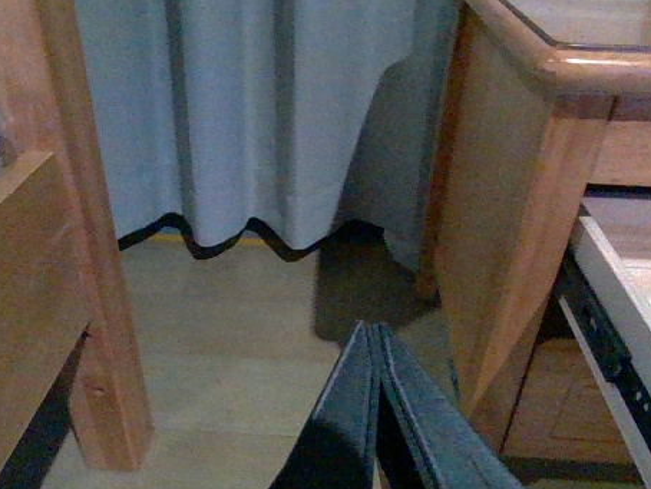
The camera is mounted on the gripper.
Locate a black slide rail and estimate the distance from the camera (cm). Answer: [638, 390], 30.0 cm
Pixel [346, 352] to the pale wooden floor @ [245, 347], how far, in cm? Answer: roughly 76.0 cm
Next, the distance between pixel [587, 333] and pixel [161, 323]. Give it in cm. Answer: roughly 66.2 cm
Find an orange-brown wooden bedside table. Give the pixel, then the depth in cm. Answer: [502, 202], 46.1 cm
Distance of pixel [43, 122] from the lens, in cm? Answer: roughly 41.3 cm
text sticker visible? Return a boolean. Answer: false
